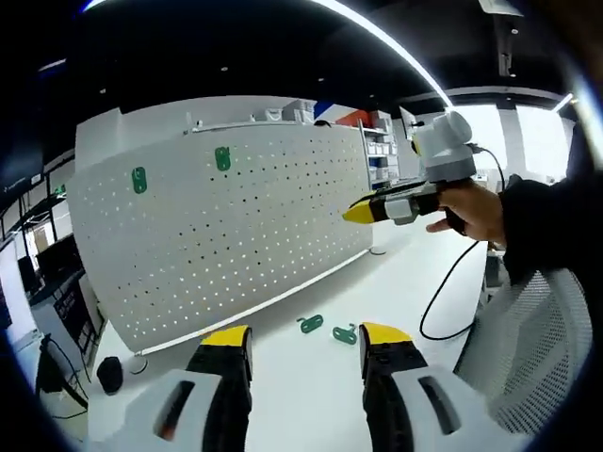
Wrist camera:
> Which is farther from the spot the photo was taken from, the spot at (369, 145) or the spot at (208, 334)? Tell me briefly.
The spot at (369, 145) is more distant.
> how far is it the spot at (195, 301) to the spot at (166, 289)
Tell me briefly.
Looks like 62 millimetres.
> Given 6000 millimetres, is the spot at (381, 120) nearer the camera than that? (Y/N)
Y
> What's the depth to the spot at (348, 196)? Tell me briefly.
Close to 511 millimetres.
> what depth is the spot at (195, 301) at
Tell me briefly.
Somewhere near 321 millimetres.
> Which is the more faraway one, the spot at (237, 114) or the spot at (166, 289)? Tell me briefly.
My answer is the spot at (237, 114).
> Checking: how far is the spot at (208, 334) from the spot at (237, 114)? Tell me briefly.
Estimated: 3134 millimetres.
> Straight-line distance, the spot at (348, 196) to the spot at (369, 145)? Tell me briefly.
It's about 3783 millimetres.
